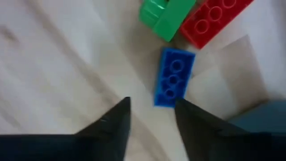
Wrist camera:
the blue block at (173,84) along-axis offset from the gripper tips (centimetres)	5.2
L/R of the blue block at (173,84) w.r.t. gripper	right
